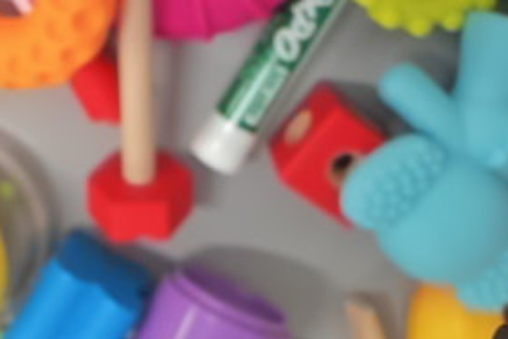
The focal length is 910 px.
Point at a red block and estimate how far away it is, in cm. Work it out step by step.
Pixel: (326, 136)
Endpoints: (300, 196), (359, 113)
Apparent size = √((359 - 300)² + (196 - 113)²) = 102 px
Actual size ≈ 3.3 cm
Depth = focal length · actual size / apparent size = 910 · 3.3 / 102 = 29.4 cm
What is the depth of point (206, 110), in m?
0.319
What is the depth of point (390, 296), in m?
0.342
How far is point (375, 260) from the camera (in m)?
0.338
